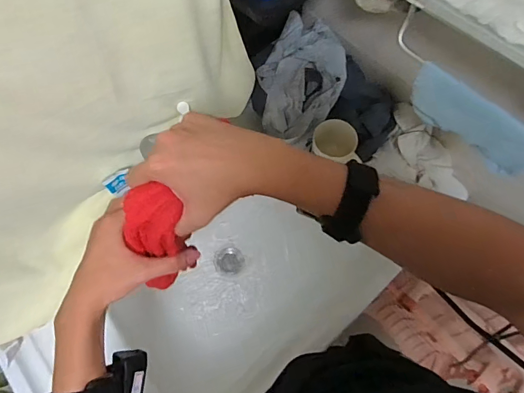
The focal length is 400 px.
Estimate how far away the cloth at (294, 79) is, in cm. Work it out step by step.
Opposite edges: (331, 29), (267, 134)
True size ≈ 23.7 cm
Apparent size = √((331 − 267)² + (134 − 29)²) = 123 px
Depth = focal length × true size / apparent size = 400 × 23.7 / 123 = 77.1 cm
